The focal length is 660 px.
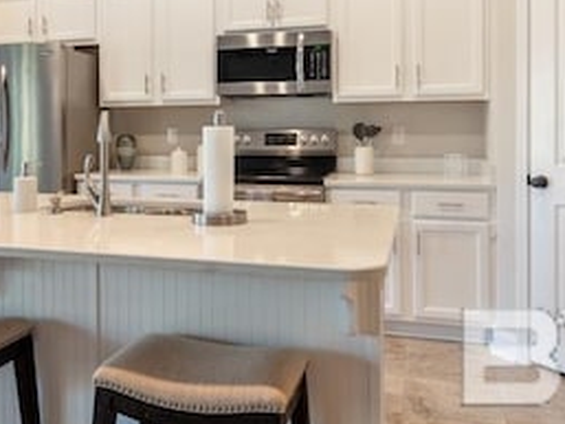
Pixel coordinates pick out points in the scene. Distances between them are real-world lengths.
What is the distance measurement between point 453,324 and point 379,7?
1.83m

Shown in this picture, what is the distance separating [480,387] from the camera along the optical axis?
3.23 m

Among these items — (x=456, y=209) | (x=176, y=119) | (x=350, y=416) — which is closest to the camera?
(x=350, y=416)

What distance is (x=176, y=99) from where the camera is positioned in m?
4.24

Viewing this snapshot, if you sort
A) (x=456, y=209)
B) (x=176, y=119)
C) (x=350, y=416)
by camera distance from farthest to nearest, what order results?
1. (x=176, y=119)
2. (x=456, y=209)
3. (x=350, y=416)

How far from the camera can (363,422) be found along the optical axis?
180cm

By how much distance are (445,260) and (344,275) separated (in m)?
2.43

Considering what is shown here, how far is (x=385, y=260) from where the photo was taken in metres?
1.52

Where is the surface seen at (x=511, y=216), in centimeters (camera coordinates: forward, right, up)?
(355, 113, 0)

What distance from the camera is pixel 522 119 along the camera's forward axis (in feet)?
11.1

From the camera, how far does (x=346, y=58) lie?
3.96 m

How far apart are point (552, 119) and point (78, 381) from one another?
244 cm

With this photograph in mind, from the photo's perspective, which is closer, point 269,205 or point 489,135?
point 269,205

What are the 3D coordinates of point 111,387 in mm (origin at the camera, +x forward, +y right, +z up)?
(1531, -398, -396)

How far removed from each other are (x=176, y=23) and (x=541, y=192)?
2.36 meters

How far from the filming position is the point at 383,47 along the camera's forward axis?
391 cm

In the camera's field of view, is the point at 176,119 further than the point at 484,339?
Yes

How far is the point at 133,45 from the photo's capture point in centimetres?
424

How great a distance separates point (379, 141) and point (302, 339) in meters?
2.70

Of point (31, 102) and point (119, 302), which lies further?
point (31, 102)

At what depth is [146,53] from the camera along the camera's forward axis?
4.23m

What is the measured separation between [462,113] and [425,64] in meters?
0.49

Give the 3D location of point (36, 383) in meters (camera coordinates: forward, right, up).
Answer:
(1.98, -0.75, -0.51)
